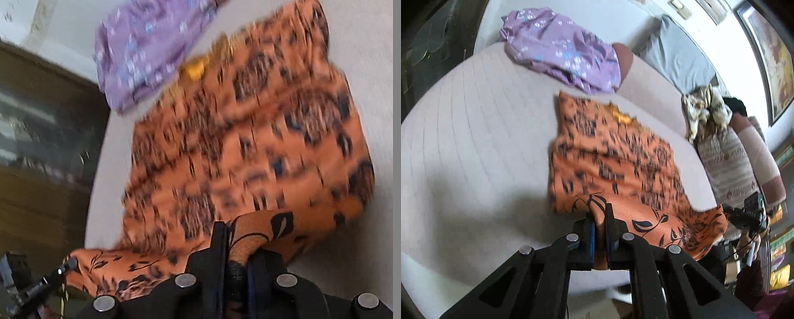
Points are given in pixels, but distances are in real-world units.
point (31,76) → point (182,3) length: 0.952 m
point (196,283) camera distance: 0.079 m
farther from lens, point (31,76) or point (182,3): point (31,76)
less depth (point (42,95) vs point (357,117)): point (357,117)
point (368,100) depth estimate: 0.218 m
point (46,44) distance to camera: 1.164 m
